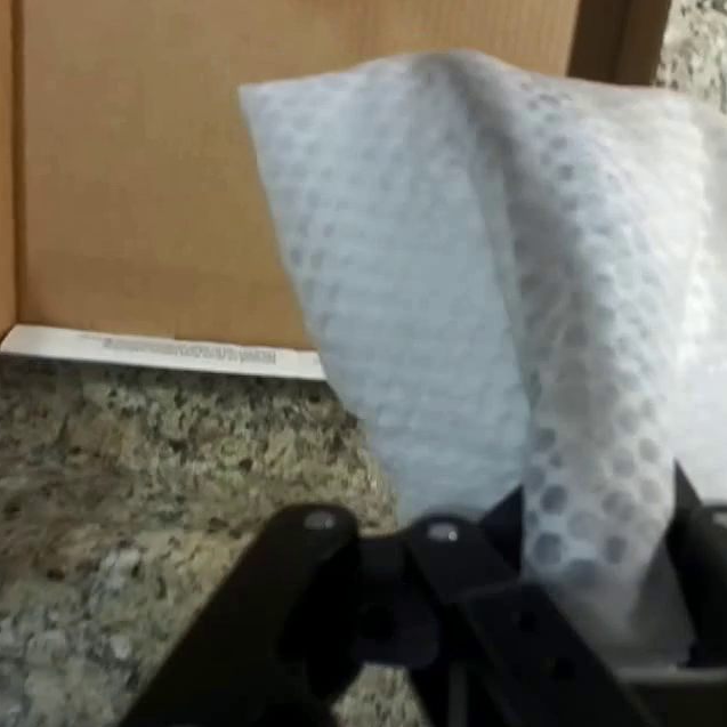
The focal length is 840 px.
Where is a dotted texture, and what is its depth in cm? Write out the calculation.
Location: (582, 272)
Edges: (533, 74), (682, 646)
Size in the image = sqrt((682 - 533)^2 + (646 - 74)^2) = 591 px
Real size: about 10.6 cm
Depth = focal length * real size / size in the image = 840 * 10.6 / 591 = 15.1 cm
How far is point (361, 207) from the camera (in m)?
0.157
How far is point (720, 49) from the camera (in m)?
0.490
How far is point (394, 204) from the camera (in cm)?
15.7
